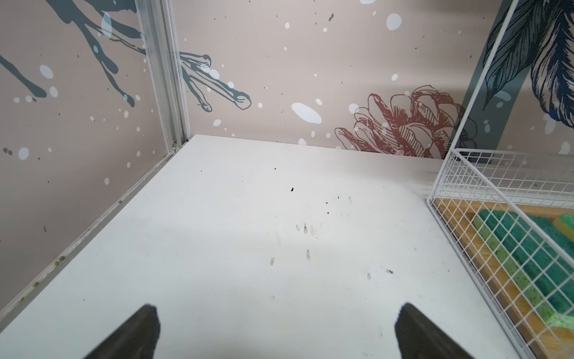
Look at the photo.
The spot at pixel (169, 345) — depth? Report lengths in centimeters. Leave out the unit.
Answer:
18.8
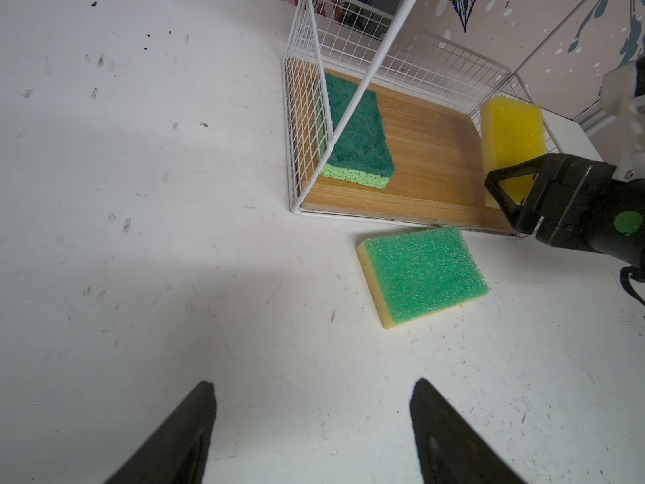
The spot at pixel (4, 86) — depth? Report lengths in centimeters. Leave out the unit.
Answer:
18.6
